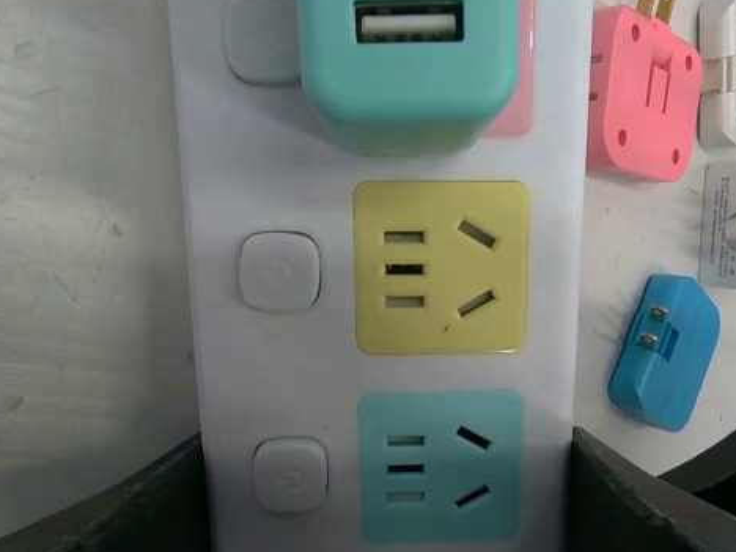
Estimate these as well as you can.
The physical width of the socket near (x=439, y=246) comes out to 1.3 inches.
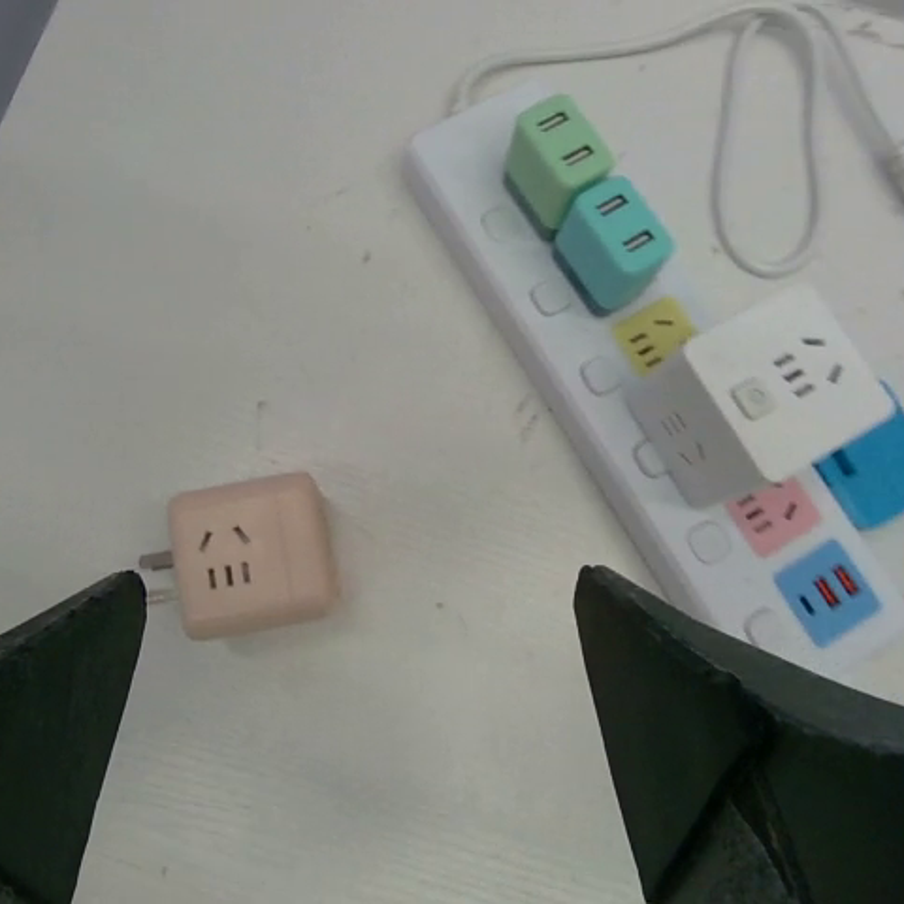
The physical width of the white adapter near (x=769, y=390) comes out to 3.2 inches.
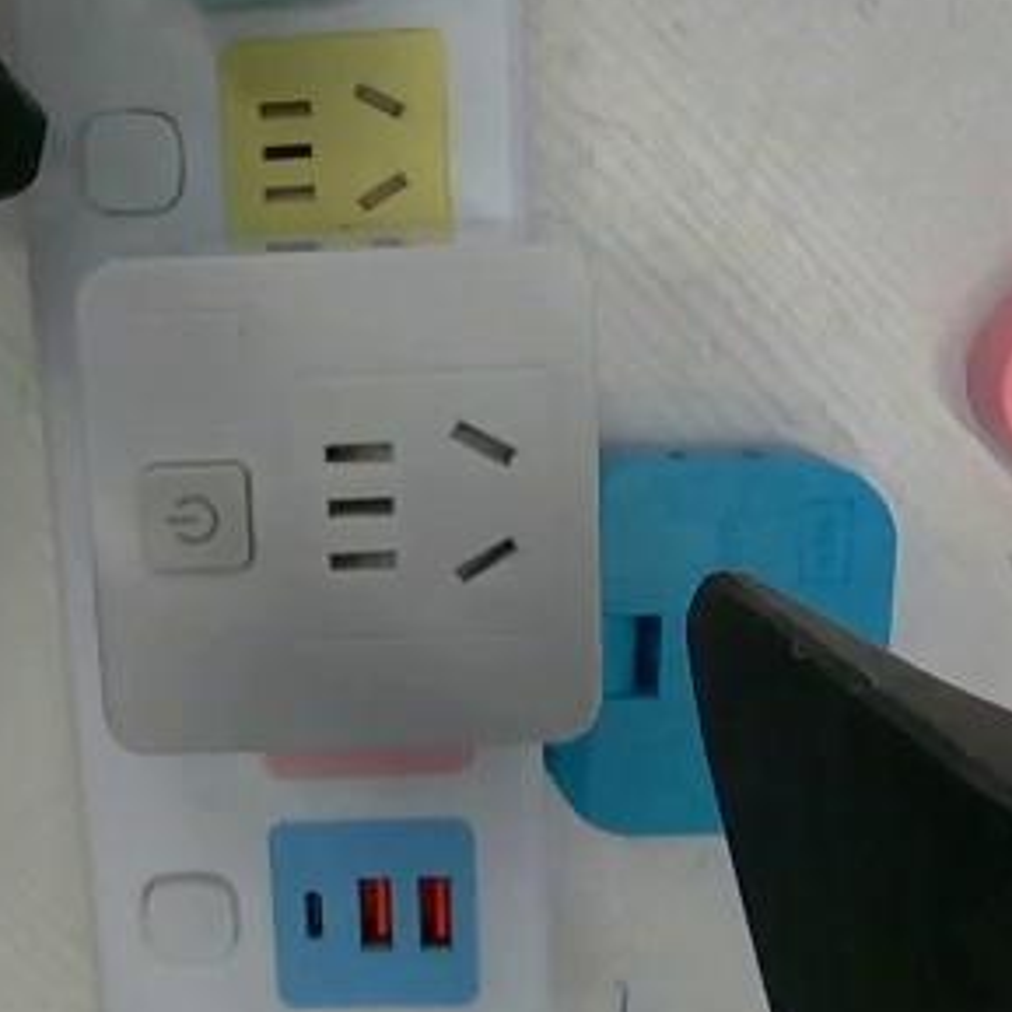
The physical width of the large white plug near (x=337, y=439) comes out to 2.3 inches.
